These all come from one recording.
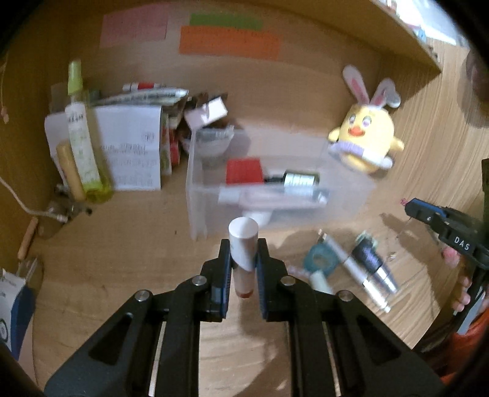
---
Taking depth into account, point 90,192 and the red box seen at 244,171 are 0.250 m apart.
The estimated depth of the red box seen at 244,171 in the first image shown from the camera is 0.283 m.
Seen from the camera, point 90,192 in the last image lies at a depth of 0.221 m.
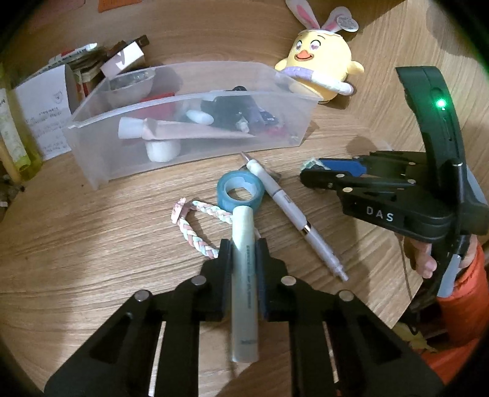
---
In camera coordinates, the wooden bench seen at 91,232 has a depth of 0.124 m.
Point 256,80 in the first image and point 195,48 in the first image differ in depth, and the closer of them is point 195,48 in the first image.
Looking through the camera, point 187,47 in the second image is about 0.275 m away.
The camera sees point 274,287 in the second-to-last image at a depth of 0.076 m.
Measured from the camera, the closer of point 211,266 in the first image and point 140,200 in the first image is point 211,266 in the first image.
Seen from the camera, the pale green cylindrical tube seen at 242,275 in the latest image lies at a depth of 0.102 m.
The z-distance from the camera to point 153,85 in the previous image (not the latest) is 0.287 m.
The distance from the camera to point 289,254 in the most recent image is 0.139 m.
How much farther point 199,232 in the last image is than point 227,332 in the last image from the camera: 0.044 m.
